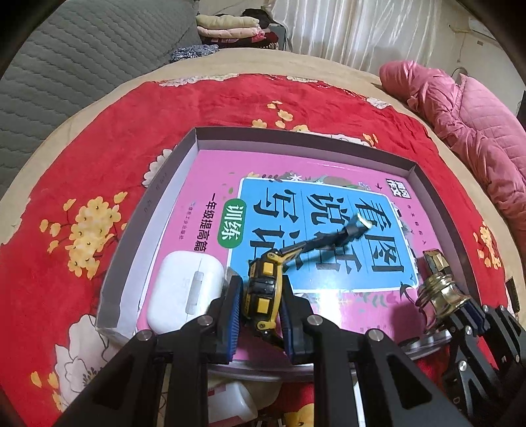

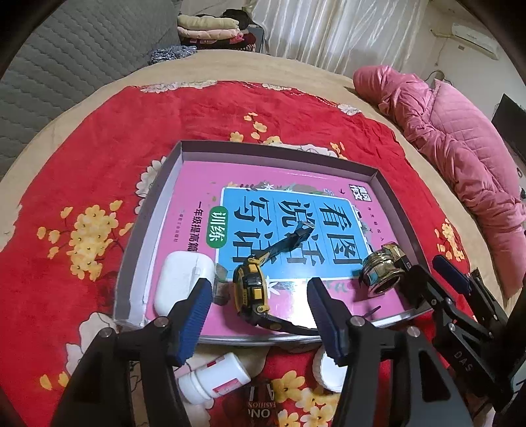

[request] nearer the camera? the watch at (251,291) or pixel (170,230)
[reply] watch at (251,291)
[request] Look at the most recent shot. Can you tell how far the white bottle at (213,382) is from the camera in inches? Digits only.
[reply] 4.0
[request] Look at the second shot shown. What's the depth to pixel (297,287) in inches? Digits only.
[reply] 6.8
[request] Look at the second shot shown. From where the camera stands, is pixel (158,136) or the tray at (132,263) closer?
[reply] tray at (132,263)
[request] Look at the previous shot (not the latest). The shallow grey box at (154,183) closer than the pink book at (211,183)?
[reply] Yes.
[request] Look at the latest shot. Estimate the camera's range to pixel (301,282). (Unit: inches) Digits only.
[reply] 6.9
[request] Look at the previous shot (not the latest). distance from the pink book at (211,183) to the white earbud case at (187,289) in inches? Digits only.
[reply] 4.5
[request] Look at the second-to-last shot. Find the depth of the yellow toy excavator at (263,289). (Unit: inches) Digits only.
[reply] 3.6
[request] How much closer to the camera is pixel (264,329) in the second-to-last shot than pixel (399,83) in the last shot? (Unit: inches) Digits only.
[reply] 17.8
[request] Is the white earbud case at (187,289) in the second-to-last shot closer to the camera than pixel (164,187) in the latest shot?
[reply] Yes.
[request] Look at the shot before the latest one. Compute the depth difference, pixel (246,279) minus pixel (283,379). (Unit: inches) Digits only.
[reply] 2.3
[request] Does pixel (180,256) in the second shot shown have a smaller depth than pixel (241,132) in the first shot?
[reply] Yes.
